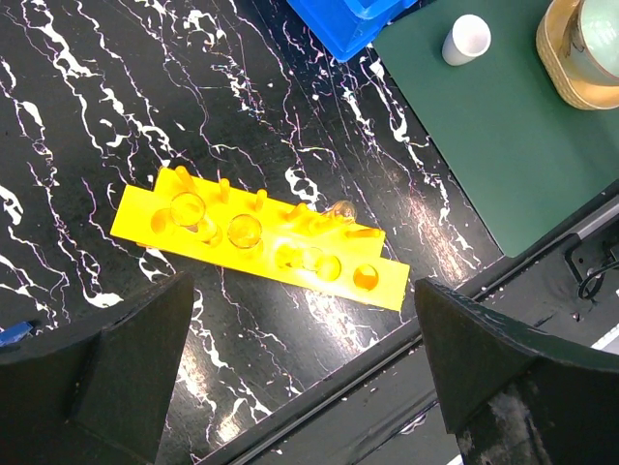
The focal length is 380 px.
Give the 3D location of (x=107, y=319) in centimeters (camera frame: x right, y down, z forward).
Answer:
(-5.1, 2.1, 9.5)

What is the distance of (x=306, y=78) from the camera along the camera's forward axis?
40.2 centimetres

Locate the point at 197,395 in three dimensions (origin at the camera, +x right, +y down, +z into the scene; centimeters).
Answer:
(-10.7, 15.1, 35.6)

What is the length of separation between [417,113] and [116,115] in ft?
1.030

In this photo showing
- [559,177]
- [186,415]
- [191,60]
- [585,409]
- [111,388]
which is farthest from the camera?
[559,177]

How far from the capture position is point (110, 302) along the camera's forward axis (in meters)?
0.349

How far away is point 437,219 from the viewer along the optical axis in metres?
0.417

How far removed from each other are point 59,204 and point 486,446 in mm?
386

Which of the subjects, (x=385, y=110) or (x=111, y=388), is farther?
(x=385, y=110)

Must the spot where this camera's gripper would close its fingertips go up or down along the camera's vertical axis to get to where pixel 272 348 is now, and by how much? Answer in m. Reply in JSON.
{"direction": "down", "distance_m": 0.091}

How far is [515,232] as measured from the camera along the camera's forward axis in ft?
1.416

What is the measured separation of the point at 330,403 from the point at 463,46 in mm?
399

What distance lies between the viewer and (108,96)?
364 millimetres

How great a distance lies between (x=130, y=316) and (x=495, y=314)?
9.9cm

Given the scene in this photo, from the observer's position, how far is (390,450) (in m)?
0.381

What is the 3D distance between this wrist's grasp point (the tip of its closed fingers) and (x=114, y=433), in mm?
80

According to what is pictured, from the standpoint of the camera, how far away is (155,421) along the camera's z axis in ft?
0.365

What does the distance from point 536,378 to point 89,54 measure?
0.440 m

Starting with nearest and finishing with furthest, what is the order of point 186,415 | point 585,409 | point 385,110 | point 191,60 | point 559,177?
point 585,409
point 186,415
point 191,60
point 385,110
point 559,177

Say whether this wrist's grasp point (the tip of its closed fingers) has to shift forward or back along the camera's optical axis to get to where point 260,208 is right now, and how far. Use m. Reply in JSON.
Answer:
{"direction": "forward", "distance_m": 0.214}

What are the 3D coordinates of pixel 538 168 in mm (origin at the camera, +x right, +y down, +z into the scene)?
(270, -81, 444)

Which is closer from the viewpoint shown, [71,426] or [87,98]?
[71,426]

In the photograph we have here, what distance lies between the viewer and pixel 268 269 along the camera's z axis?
0.289 metres

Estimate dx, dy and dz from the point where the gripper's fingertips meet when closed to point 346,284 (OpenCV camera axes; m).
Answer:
(0.030, 0.019, 0.149)

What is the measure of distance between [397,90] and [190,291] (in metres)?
0.360

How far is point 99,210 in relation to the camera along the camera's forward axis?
1.159ft
